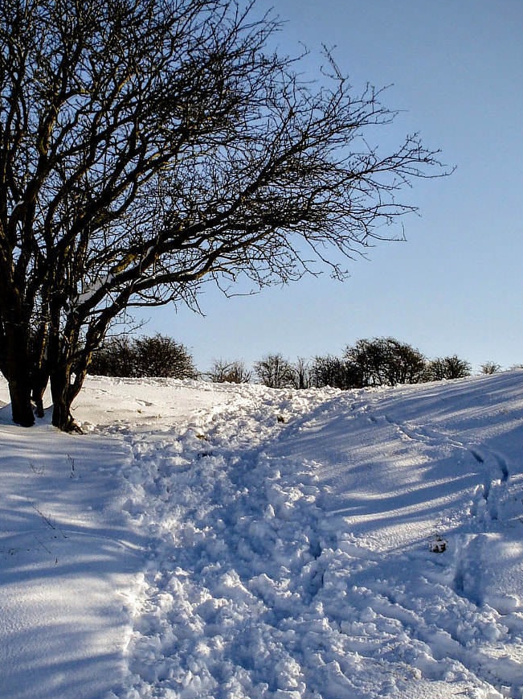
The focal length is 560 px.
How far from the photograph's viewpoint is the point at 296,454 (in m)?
6.67

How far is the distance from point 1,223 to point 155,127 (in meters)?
2.28

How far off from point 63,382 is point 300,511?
384 cm

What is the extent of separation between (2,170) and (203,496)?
4741mm

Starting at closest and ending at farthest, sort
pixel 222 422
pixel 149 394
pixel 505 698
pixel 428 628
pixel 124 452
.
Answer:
pixel 505 698, pixel 428 628, pixel 124 452, pixel 222 422, pixel 149 394

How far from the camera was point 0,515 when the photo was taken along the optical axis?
437 cm

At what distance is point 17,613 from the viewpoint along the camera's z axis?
10.8ft

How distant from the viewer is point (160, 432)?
25.0ft

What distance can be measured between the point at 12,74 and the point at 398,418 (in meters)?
6.32

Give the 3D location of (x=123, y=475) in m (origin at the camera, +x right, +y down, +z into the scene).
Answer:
(-1.48, 1.36, 5.83)

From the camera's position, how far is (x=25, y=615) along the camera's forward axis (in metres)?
3.28

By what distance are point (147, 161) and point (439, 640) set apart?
6.27 meters

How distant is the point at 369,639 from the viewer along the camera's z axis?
342 centimetres

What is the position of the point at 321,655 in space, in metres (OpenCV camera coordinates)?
(0.36, 1.87, 3.29)

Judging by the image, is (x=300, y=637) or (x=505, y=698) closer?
(x=505, y=698)

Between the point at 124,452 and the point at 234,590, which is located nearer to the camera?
the point at 234,590

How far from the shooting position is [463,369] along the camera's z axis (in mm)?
21869

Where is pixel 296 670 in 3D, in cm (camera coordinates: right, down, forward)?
(20, 187, 313)

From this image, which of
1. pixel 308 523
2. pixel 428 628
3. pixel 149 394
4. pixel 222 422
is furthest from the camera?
pixel 149 394

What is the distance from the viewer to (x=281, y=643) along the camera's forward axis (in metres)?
3.42

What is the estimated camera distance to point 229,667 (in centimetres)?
318

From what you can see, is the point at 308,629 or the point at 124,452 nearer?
the point at 308,629

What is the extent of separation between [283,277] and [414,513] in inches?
163
